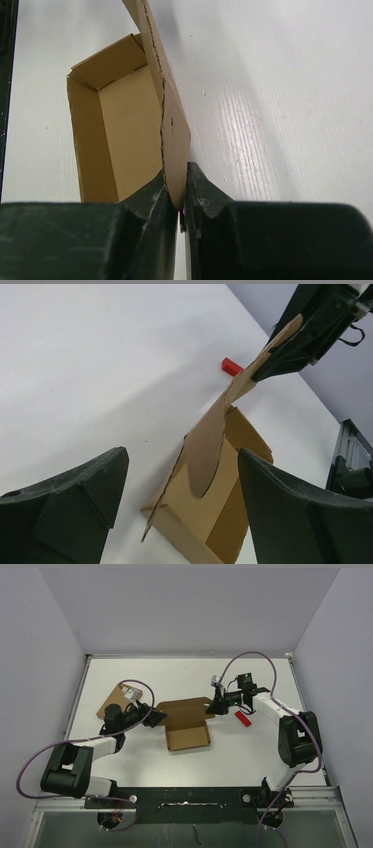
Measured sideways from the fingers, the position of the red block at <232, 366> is 9.1 cm to the right.
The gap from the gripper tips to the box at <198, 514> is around 16.9 cm.
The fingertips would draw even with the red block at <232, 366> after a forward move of 31.6 cm.
